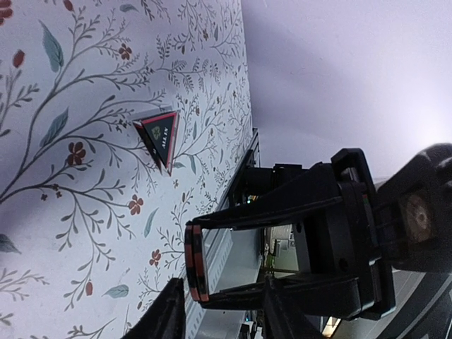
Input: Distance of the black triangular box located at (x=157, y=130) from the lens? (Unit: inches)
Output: 8.0 inches.
